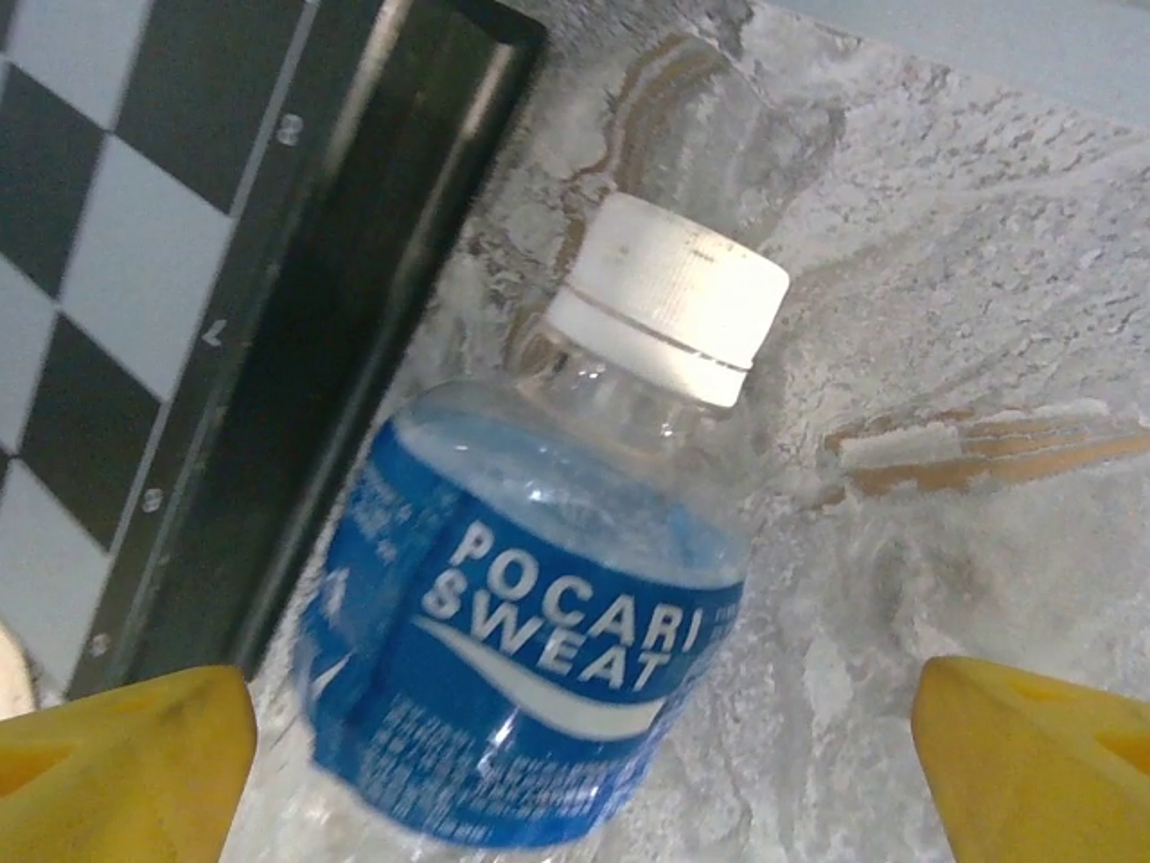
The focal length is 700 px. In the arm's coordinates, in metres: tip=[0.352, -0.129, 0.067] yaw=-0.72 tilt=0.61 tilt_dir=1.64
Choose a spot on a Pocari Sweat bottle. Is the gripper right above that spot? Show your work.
Pocari Sweat bottle: pixel (541, 612)
Going straight down, the gripper lands at: (585, 698)
Offset right in the image ≈ -0.001 m
Offset up in the image ≈ 0.014 m
Image right, in the arm's axes = (cos(yaw), sin(yaw)) = (cos(-0.72), sin(-0.72)) = (0.752, -0.659)
Image up, in the arm's axes = (-sin(yaw), cos(yaw)) = (0.659, 0.752)
Move = offset right * image right + offset up * image up = -0.001 * (0.752, -0.659) + 0.014 * (0.659, 0.752) = (0.008, 0.011) m
Goal = tip + move = (0.352, -0.129) + (0.008, 0.011) = (0.360, -0.118) m
Distance to move = sqrt(0.008^2 + 0.011^2) = 0.014 m
Lined up (within 0.02 m)? 0.014 < 0.02, so yes
